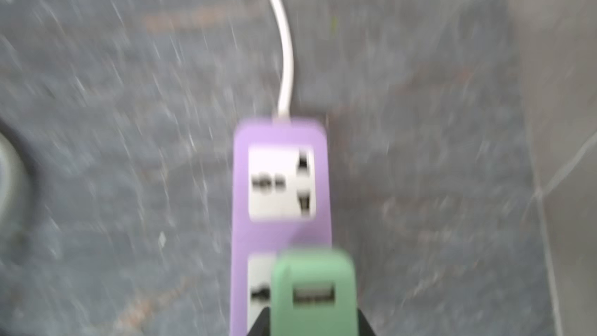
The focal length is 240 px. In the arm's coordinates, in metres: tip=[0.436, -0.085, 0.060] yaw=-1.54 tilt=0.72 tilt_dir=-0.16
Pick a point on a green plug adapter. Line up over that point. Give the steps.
Green plug adapter: pixel (313, 301)
Where the gripper would land: (316, 319)
Gap right in the image ≈ -0.007 m
Gap up in the image ≈ 0.012 m
Image right, in the arm's axes = (cos(yaw), sin(yaw)) = (cos(-1.54), sin(-1.54)) = (0.031, -1.000)
Image up, in the arm's axes = (-sin(yaw), cos(yaw)) = (1.000, 0.031)
Move = gap right × image right + gap up × image up = -0.007 × (0.031, -1.000) + 0.012 × (1.000, 0.031) = (0.012, 0.007) m
Target = tip + move = (0.436, -0.085) + (0.012, 0.007) = (0.448, -0.078) m
Distance to move = √(0.012² + 0.007²) = 0.014 m
Lined up already (within 0.02 m)? 0.014 < 0.02, so yes
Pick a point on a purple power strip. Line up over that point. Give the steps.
Purple power strip: pixel (281, 184)
Where the gripper would land: (316, 319)
Gap right in the image ≈ -0.016 m
Gap up in the image ≈ 0.055 m
Image right, in the arm's axes = (cos(yaw), sin(yaw)) = (cos(-1.54), sin(-1.54)) = (0.031, -1.000)
Image up, in the arm's axes = (-sin(yaw), cos(yaw)) = (1.000, 0.031)
Move = gap right × image right + gap up × image up = -0.016 × (0.031, -1.000) + 0.055 × (1.000, 0.031) = (0.055, 0.018) m
Target = tip + move = (0.436, -0.085) + (0.055, 0.018) = (0.491, -0.067) m
Distance to move = √(0.055² + 0.018²) = 0.058 m
Lined up already (within 0.02 m)? 0.058 ≥ 0.02, so no
